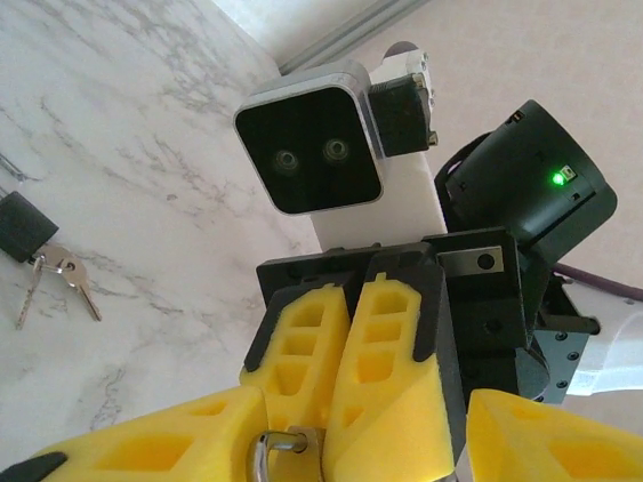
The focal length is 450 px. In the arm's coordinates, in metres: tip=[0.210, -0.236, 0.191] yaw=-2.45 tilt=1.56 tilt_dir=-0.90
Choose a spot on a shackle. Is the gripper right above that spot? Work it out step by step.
Shackle: pixel (263, 471)
Where the gripper would land: (330, 426)
Offset right in the picture: about -0.011 m
Offset up in the picture: about -0.016 m
Picture right, in the arm's axes = (cos(yaw), sin(yaw)) = (cos(-2.45), sin(-2.45)) = (-0.770, -0.638)
Picture up, in the arm's axes = (-sin(yaw), cos(yaw)) = (0.638, -0.770)
Move = offset right * picture right + offset up * picture up = -0.011 * (-0.770, -0.638) + (-0.016) * (0.638, -0.770) = (-0.002, 0.019) m
Target = tip + move = (0.210, -0.236) + (-0.002, 0.019) = (0.208, -0.217) m
Distance to move = sqrt((-0.002)^2 + 0.019^2) = 0.019 m
Lined up (within 0.02 m)? 0.019 < 0.02, so yes
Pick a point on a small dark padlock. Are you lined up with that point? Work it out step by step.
Small dark padlock: pixel (21, 223)
Where the gripper would land: (330, 426)
Offset right in the picture: about -0.074 m
Offset up in the picture: about 0.139 m
Picture right, in the arm's axes = (cos(yaw), sin(yaw)) = (cos(-2.45), sin(-2.45)) = (-0.770, -0.638)
Picture up, in the arm's axes = (-sin(yaw), cos(yaw)) = (0.638, -0.770)
Move = offset right * picture right + offset up * picture up = -0.074 * (-0.770, -0.638) + 0.139 * (0.638, -0.770) = (0.146, -0.060) m
Target = tip + move = (0.210, -0.236) + (0.146, -0.060) = (0.356, -0.296) m
Distance to move = sqrt(0.146^2 + (-0.060)^2) = 0.158 m
Lined up (within 0.02 m)? 0.158 >= 0.02, so no
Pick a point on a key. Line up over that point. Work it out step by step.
Key: pixel (80, 286)
Where the gripper would land: (330, 426)
Offset right in the picture: about -0.031 m
Offset up in the picture: about 0.145 m
Picture right, in the arm's axes = (cos(yaw), sin(yaw)) = (cos(-2.45), sin(-2.45)) = (-0.770, -0.638)
Picture up, in the arm's axes = (-sin(yaw), cos(yaw)) = (0.638, -0.770)
Move = offset right * picture right + offset up * picture up = -0.031 * (-0.770, -0.638) + 0.145 * (0.638, -0.770) = (0.116, -0.092) m
Target = tip + move = (0.210, -0.236) + (0.116, -0.092) = (0.326, -0.328) m
Distance to move = sqrt(0.116^2 + (-0.092)^2) = 0.148 m
Lined up before the move (within 0.02 m)? 0.148 >= 0.02, so no
